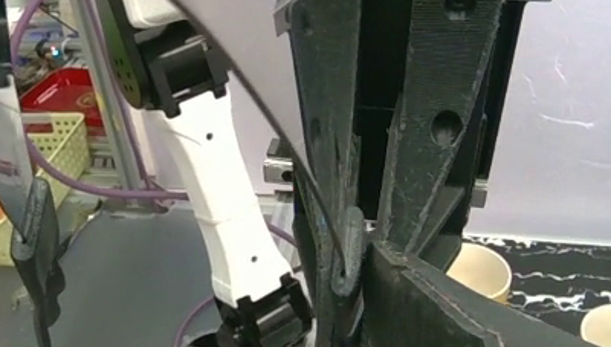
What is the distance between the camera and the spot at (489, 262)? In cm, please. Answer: Around 70.4 cm.
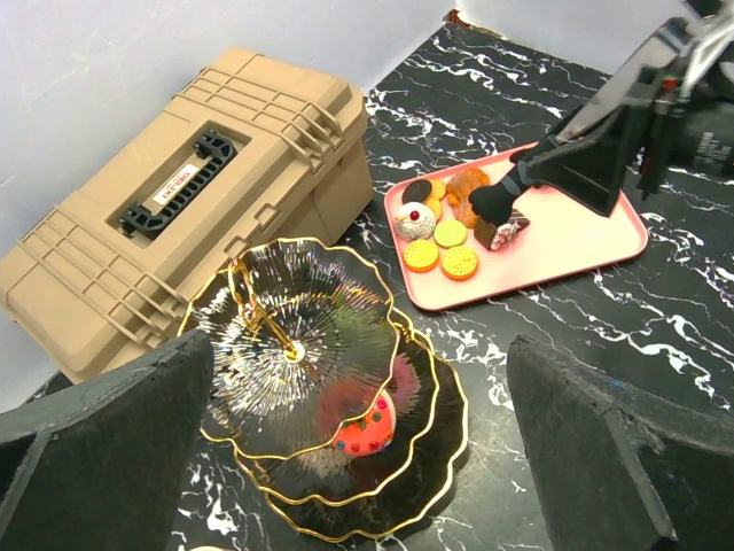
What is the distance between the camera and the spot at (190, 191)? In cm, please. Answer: Around 53.5 cm.
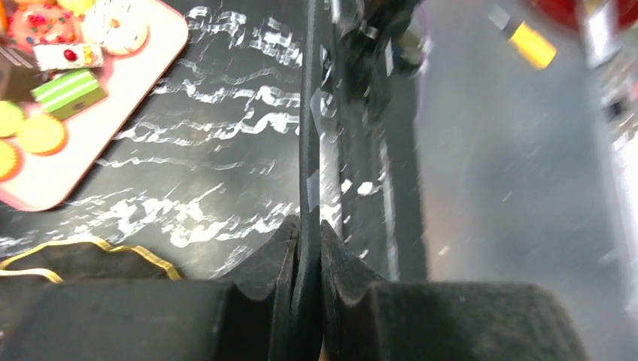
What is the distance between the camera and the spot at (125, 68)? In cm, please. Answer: Around 41.9 cm.
